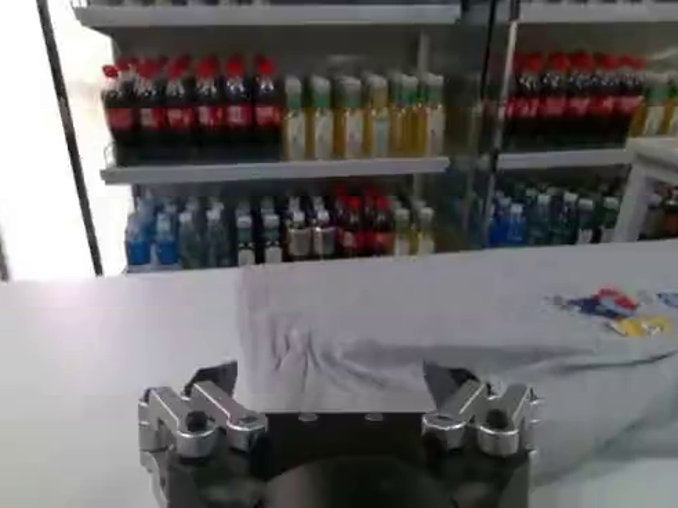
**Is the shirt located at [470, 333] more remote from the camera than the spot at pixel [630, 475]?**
Yes

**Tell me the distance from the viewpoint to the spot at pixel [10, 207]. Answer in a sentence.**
It's 1.68 meters away.

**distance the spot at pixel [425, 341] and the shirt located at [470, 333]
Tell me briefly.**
About 0.04 meters, straight-line.

